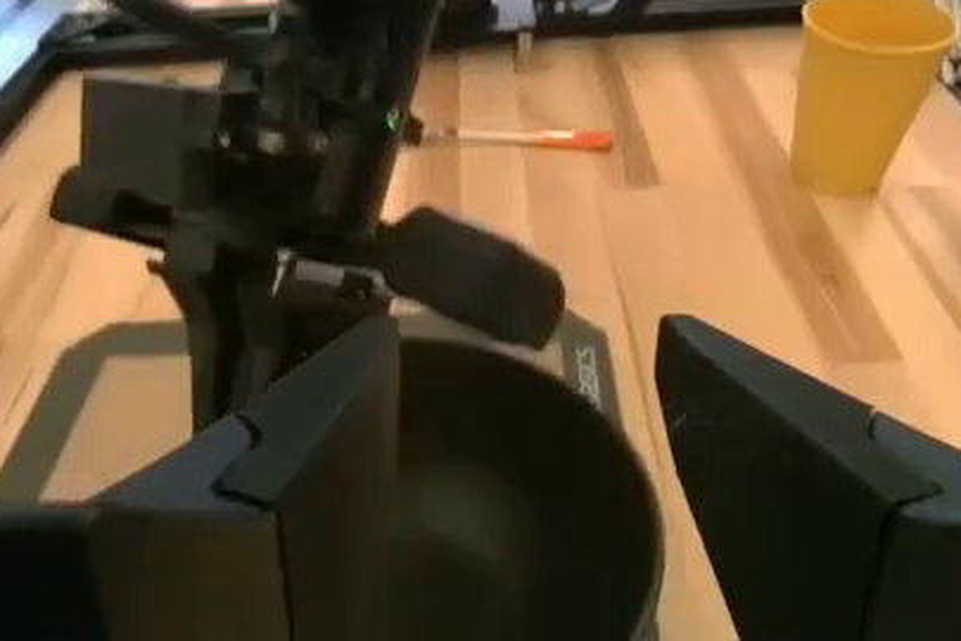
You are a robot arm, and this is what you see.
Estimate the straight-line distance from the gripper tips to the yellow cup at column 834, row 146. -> 413 millimeters
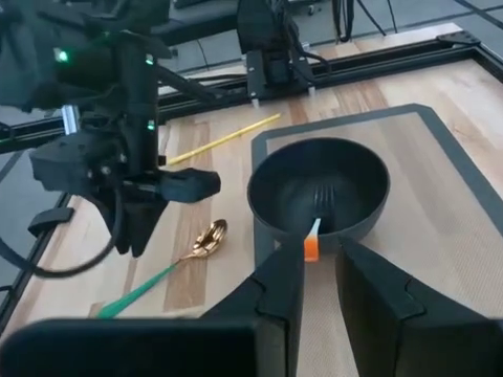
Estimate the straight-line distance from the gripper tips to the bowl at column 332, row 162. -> 313 millimeters
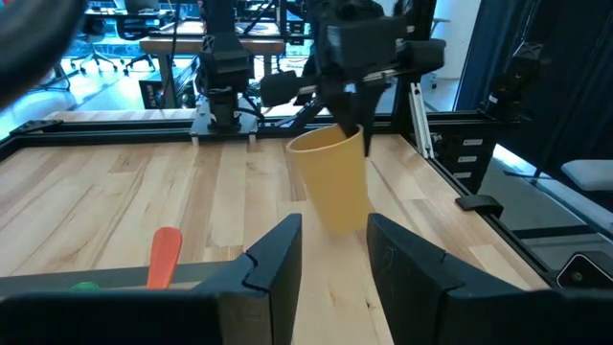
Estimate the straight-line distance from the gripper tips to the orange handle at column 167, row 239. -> 148 millimeters
